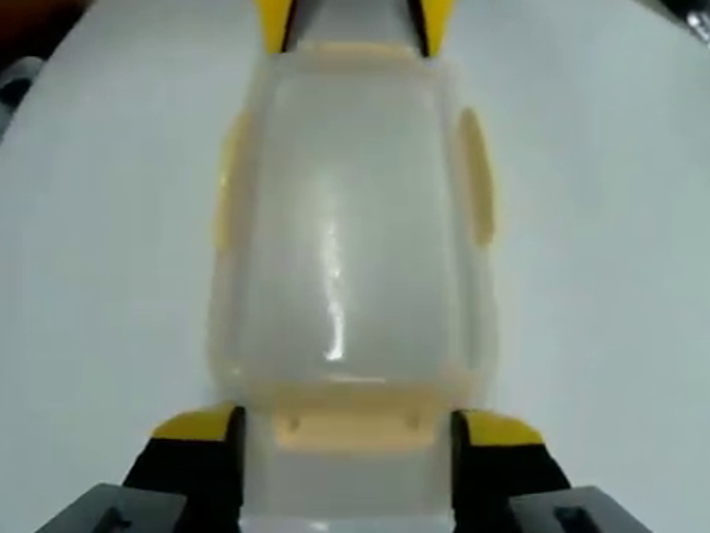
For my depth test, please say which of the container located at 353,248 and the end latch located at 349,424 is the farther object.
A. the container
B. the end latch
A
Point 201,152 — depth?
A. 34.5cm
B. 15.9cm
B
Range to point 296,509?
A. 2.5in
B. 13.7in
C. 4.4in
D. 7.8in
C
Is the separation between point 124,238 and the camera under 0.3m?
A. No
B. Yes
B
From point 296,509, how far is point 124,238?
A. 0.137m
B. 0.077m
A
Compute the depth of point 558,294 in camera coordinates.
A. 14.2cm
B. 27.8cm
A
